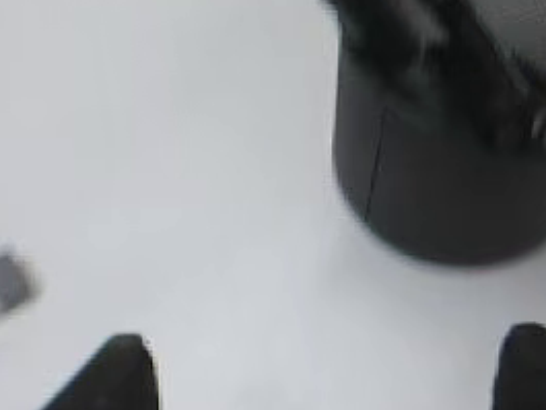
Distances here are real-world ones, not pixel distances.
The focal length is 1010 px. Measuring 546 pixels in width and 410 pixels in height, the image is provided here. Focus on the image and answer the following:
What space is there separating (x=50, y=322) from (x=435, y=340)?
111 mm

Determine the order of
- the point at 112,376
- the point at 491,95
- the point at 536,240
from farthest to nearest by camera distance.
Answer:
1. the point at 536,240
2. the point at 491,95
3. the point at 112,376

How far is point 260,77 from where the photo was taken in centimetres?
32.0

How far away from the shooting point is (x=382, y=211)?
278 mm

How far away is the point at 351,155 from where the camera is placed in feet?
0.89

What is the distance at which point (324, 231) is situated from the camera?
0.992 ft

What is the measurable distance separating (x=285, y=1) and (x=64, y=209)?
0.10m

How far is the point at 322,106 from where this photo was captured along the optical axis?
12.45 inches

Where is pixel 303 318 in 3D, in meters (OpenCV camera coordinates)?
(0.009, 0.033, 0.294)

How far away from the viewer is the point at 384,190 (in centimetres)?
26.4

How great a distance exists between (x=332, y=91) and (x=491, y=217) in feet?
0.27

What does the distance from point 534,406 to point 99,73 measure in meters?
0.24

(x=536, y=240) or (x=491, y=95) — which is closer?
(x=491, y=95)

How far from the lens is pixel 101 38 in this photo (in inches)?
12.85

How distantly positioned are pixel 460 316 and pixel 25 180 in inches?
5.36

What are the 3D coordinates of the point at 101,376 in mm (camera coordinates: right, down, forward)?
(-18, 18, 107)

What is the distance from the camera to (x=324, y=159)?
0.31 metres

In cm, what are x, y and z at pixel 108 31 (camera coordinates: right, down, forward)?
(-5.2, -5.5, 32.7)

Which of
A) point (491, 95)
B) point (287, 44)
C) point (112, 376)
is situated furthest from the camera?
point (287, 44)

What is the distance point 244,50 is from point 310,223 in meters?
0.06

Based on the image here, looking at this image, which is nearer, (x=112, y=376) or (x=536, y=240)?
(x=112, y=376)

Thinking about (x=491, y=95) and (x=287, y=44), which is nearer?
(x=491, y=95)

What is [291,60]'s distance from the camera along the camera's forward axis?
1.055 ft
